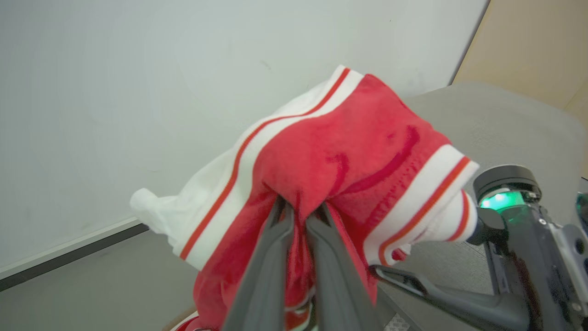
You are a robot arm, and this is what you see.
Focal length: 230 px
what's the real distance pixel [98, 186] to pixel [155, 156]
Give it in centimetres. 13.8 centimetres
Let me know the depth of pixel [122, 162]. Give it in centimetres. 48.3 centimetres
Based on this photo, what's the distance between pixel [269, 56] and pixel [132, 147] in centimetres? 36.9 centimetres
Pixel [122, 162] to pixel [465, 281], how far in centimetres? 69.7 centimetres
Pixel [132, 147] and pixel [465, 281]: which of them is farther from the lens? Pixel [132, 147]
